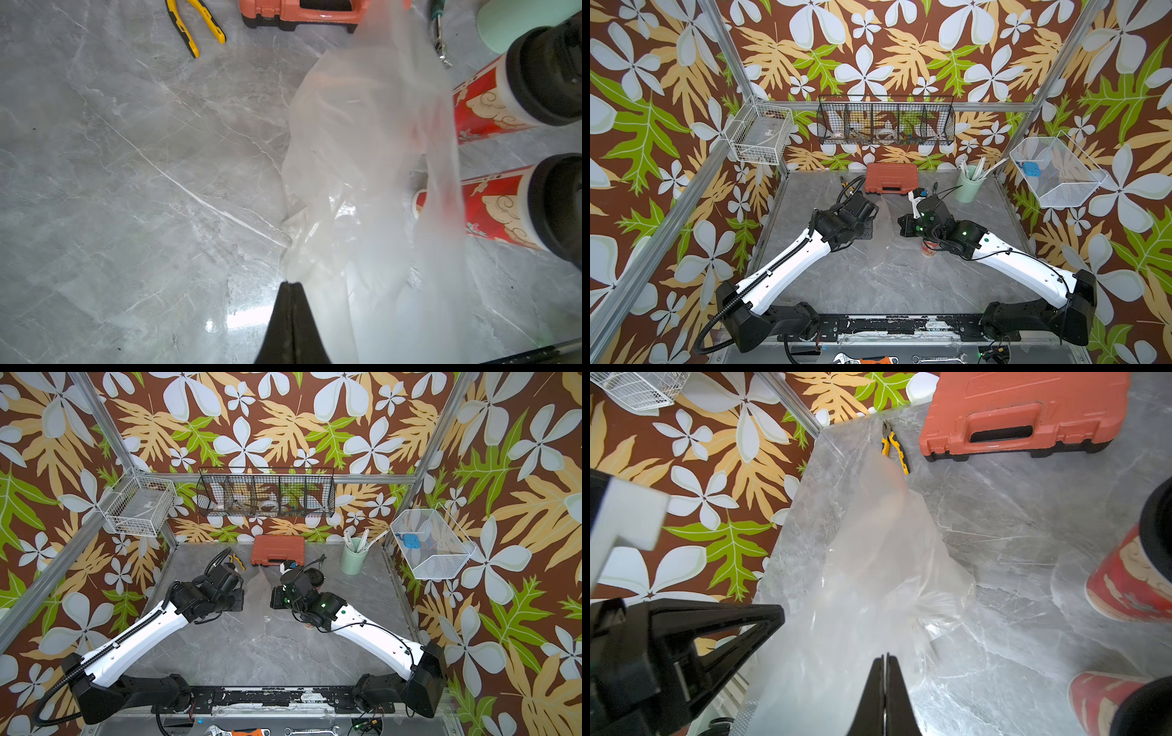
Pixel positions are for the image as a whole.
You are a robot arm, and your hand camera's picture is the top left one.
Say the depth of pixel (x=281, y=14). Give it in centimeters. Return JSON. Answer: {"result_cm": 30.6}
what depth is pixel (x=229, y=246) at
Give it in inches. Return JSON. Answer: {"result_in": 11.6}
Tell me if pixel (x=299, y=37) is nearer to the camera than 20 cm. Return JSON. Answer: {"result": false}
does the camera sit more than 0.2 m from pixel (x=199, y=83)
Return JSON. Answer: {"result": true}
